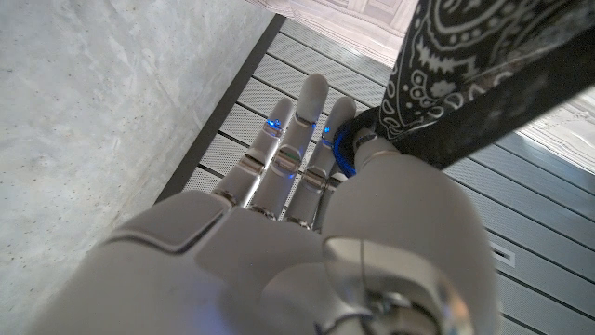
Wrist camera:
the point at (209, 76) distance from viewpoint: 99.2 centimetres.
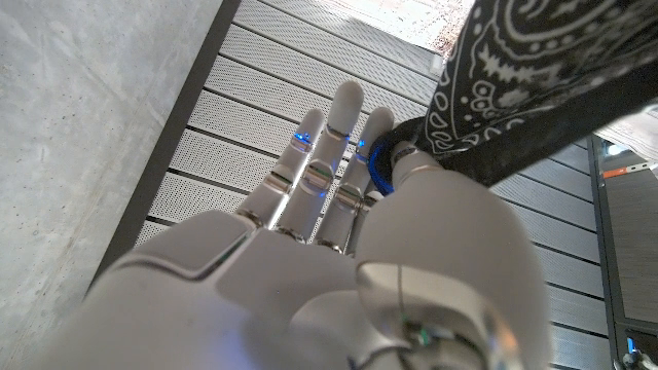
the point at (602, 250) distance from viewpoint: 152.3 centimetres.
